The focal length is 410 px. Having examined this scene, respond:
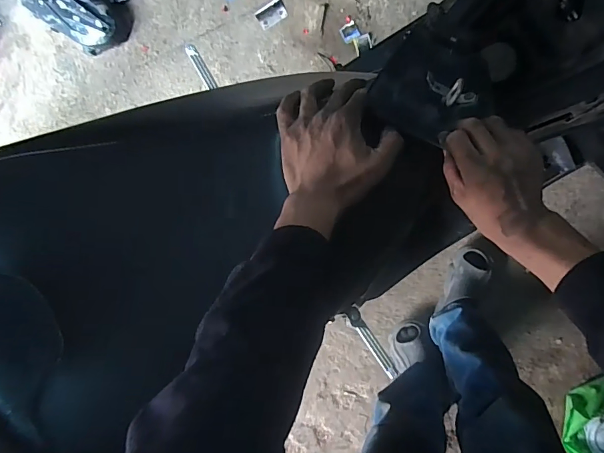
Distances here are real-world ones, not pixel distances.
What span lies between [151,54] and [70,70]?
11.88 inches

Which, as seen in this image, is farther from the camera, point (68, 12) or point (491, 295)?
point (68, 12)

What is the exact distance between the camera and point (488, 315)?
1.070m

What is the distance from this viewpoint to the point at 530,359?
1080mm

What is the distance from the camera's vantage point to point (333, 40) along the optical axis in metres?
1.177

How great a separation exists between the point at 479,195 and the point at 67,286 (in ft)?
1.365

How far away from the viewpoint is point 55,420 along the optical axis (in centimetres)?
42.0

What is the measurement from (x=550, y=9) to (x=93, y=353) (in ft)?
2.229

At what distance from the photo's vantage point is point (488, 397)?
732 millimetres

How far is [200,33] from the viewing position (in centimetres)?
127.3

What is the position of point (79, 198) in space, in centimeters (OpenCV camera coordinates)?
(-23.8, -3.0, 46.0)

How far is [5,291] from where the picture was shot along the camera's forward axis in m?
0.417

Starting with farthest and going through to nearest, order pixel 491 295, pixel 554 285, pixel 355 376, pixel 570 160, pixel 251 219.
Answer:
pixel 355 376 > pixel 491 295 > pixel 570 160 > pixel 251 219 > pixel 554 285

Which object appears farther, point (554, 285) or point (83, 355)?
point (83, 355)

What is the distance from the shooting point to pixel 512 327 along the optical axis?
3.542 ft

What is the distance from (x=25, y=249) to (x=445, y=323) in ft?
3.009

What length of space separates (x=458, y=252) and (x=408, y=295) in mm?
188

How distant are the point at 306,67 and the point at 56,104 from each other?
2.871 ft

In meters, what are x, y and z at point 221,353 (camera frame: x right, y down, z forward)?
(-0.046, 0.073, 0.240)

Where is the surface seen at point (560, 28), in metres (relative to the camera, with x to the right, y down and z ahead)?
(0.331, -0.253, 0.492)

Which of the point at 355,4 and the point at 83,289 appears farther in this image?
the point at 355,4

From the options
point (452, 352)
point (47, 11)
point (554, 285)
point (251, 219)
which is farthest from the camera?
point (47, 11)

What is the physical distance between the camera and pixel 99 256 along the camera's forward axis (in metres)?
0.461
